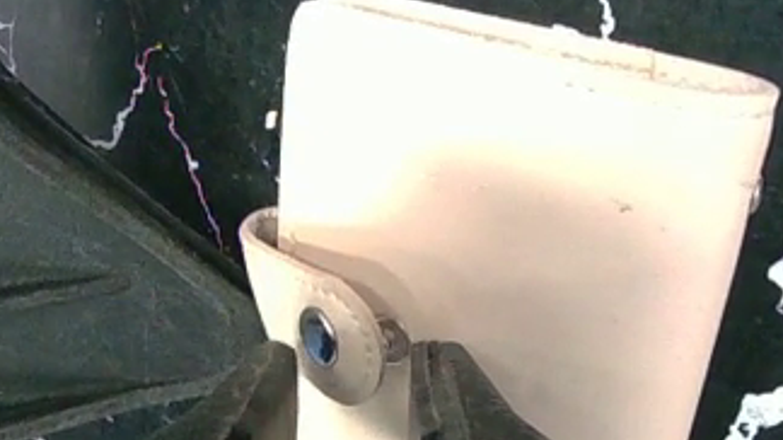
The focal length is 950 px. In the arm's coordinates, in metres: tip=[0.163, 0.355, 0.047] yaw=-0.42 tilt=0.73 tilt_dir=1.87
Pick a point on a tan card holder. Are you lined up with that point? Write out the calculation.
Tan card holder: at (528, 194)
Spot straight below the gripper: (365, 347)
Gap right in the picture ~ 0.023 m
Gap up in the picture ~ 0.028 m
Picture right, in the arm's axes = (cos(yaw), sin(yaw)) = (cos(-0.42), sin(-0.42)) = (0.913, -0.408)
Picture up, in the arm's axes = (-sin(yaw), cos(yaw)) = (0.408, 0.913)
Move = gap right * picture right + gap up * picture up = 0.023 * (0.913, -0.408) + 0.028 * (0.408, 0.913) = (0.032, 0.016) m
Goal = tip + move = (0.163, 0.355) + (0.032, 0.016) = (0.195, 0.371) m
Distance to move = sqrt(0.032**2 + 0.016**2) = 0.036 m
Lined up (within 0.02 m)? 0.036 >= 0.02, so no
